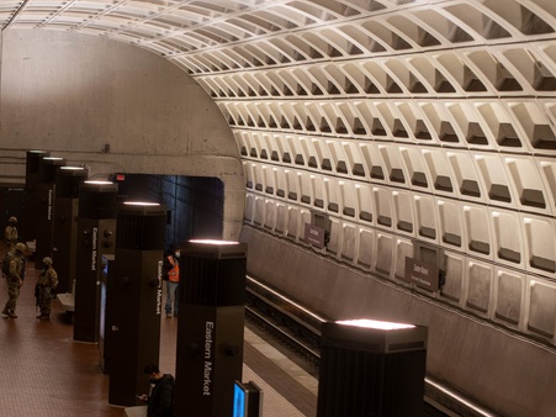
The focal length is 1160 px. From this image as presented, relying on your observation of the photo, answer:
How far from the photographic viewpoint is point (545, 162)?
18265mm

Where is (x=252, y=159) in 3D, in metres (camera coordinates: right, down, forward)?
(-0.85, -1.59, 37.86)

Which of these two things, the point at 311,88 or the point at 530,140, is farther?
the point at 311,88

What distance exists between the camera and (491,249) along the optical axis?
21.0 meters

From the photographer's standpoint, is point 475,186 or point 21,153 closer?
point 475,186

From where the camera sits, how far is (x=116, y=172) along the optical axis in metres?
38.6

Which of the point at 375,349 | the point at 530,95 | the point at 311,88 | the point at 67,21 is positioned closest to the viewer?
the point at 375,349

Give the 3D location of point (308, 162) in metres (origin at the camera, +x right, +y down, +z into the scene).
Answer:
(0.82, -1.24, 31.20)

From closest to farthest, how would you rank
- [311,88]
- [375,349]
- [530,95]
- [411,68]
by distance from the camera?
[375,349] → [530,95] → [411,68] → [311,88]

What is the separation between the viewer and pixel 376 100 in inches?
936

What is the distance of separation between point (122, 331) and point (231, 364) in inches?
182

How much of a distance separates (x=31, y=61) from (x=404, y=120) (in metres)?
17.9

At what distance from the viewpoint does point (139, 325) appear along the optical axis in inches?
646

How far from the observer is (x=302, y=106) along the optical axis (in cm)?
2937

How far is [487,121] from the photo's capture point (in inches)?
779

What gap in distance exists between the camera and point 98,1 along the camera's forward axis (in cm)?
2721

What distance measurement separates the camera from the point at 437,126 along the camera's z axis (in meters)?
22.0

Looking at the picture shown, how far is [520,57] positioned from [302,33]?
7.33 m

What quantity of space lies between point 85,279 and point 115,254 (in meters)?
3.89

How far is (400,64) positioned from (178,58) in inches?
643

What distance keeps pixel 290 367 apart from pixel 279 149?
553 inches

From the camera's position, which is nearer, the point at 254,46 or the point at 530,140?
the point at 530,140

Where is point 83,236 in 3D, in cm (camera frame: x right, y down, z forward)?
(-345, 49, 2036)
